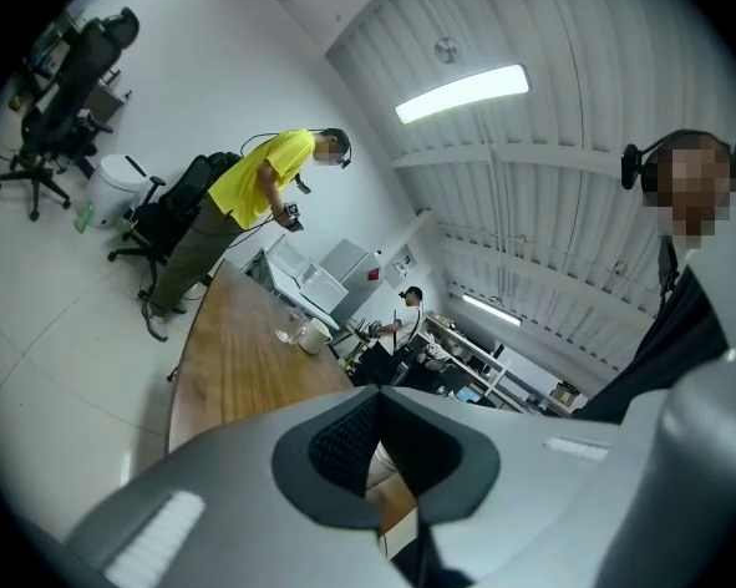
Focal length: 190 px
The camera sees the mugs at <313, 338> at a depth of 0.7 m.
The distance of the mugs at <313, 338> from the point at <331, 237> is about 1.8 m.
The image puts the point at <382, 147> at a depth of 2.1 m.
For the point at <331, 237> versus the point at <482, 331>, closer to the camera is the point at <331, 237>.
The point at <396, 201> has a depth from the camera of 2.6 m.
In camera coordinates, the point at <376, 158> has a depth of 2.1 m.
